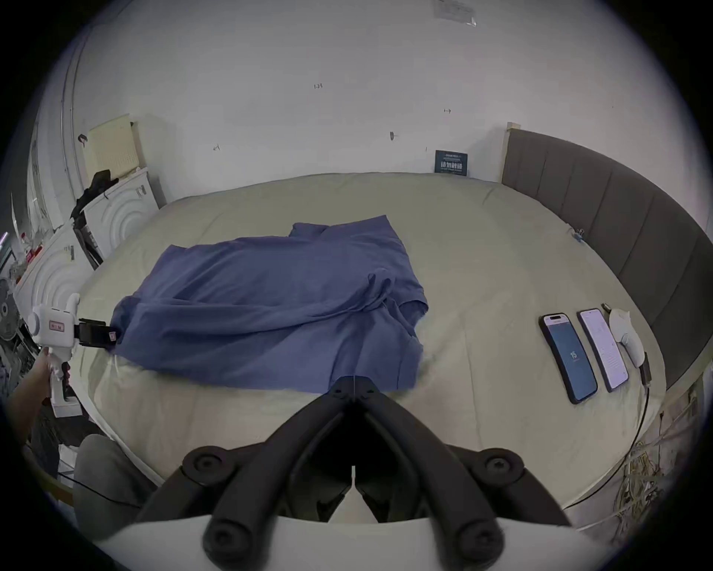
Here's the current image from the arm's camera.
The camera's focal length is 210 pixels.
The shirt at (269, 300) or pixel (388, 374), which one's closer? Reply in plain English.
Answer:
pixel (388, 374)
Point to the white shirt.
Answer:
I can't answer that: there isn't a white shirt in the photo.
Which object has the greater depth, pixel (346, 364) or pixel (226, 251)? Reply in plain English.
Answer:
Looks like pixel (226, 251).
